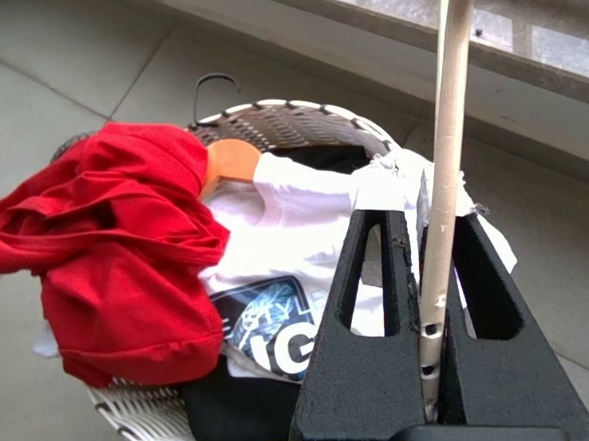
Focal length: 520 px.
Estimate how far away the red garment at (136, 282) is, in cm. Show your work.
True span: about 23.6 cm
Edges: (51, 164), (203, 375)
Span in pixels = sqrt((203 - 51)^2 + (375 - 164)^2) = 260 px
Depth = focal length * true span / span in pixels = 520 * 23.6 / 260 = 47.2 cm
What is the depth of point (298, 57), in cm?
88.3
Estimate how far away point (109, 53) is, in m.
1.105
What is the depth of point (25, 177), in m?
1.067
